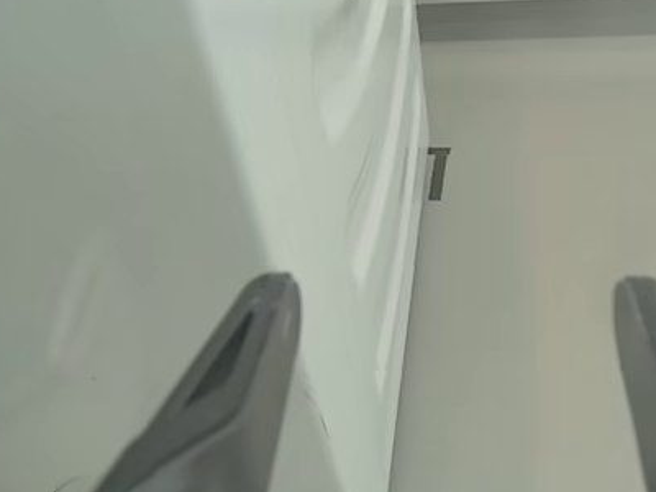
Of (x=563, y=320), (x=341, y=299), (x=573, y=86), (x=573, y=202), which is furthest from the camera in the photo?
(x=573, y=86)

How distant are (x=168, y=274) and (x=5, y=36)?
101 mm

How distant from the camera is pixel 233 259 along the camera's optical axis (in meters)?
0.296

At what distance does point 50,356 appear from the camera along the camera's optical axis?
34.9 cm

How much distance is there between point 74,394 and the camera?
14.46 inches

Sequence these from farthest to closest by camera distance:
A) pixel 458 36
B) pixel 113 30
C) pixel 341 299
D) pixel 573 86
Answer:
pixel 458 36 → pixel 573 86 → pixel 341 299 → pixel 113 30

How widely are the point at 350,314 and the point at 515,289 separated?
0.914ft

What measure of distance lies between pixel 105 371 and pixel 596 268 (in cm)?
43.6

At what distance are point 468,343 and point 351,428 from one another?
8.65 inches

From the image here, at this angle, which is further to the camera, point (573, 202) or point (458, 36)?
point (458, 36)

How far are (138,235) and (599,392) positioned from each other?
389mm

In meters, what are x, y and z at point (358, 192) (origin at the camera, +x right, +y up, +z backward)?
(0.017, 0.028, -0.429)

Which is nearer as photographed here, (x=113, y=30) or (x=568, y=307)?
(x=113, y=30)

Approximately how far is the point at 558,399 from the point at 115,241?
37.8 centimetres

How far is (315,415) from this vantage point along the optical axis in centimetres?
36.0

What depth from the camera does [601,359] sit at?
582 millimetres

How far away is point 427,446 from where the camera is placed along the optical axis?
555mm

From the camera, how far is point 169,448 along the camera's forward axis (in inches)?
3.13

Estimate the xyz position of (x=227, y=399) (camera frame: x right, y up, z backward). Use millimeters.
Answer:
(-10, -16, -85)

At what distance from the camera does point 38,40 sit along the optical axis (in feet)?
0.790

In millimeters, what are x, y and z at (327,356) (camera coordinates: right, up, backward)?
(1, -50, -366)

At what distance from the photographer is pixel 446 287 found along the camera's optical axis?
2.180 feet

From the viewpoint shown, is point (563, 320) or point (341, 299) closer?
point (341, 299)
